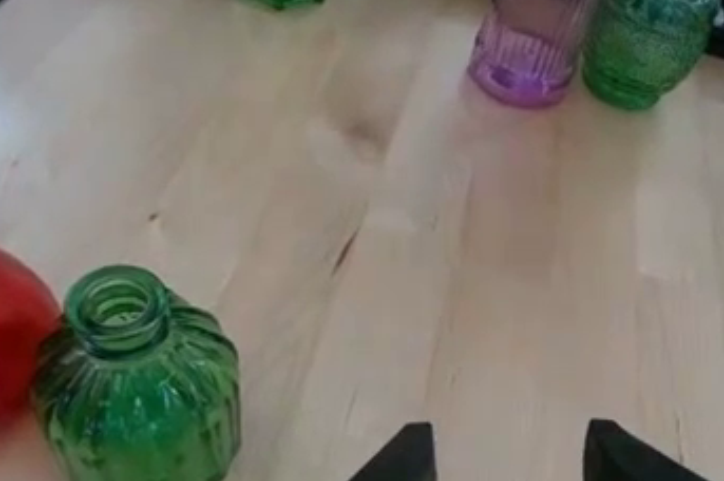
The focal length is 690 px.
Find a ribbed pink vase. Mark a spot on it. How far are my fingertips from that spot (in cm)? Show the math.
Where the fingertips would meet: pixel (507, 462), depth ~ 10.9 cm
Ribbed pink vase: pixel (528, 43), depth ~ 39.5 cm
Ahead = object depth - fingertip depth = 39.5 - 10.9 = 28.6 cm
Right of the fingertips ~ 4.0 cm
Down from the fingertips ~ -19.1 cm
Distance = sqrt(ahead**2 + right**2 + down**2) = sqrt(28.6**2 + 4.0**2 + (-19.1)**2) = 34.6 cm
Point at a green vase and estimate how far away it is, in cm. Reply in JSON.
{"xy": [138, 363], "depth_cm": 20.1}
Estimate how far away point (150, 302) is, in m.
0.198
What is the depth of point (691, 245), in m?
0.376
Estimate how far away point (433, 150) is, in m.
0.380
